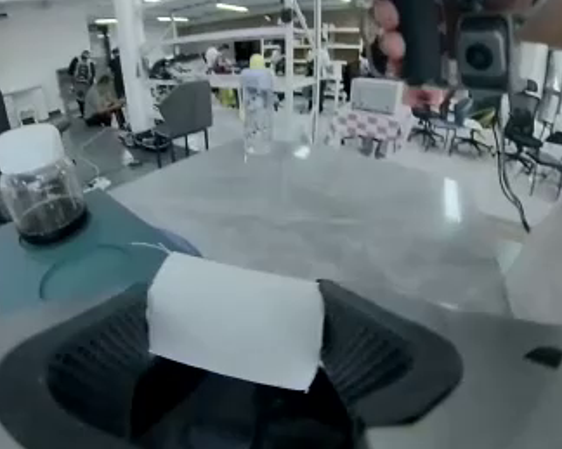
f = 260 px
The point seen at (233, 321) vs the point at (66, 19), which is nearer the lens? The point seen at (233, 321).
If I'm looking through this camera, how far away is the point at (415, 132), in m? Round it. Approximately 3.7 meters.
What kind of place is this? It is a large, bright indoor workspace with tables, chairs and shelves.
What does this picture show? It shows a wide view over a glossy grey table in a busy workspace, with a black gripper and a white piece in the foreground and see-through containers nearby.
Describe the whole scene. A black gripper holds or sits behind a white, paper-like piece in front of a shiny grey tabletop. A clear container with dark contents and a white top is on the left, and a clear bottle with a yellowish top stands further back. Behind the table is a bright, busy room with chairs, shelves, cluttered tables and a few people.
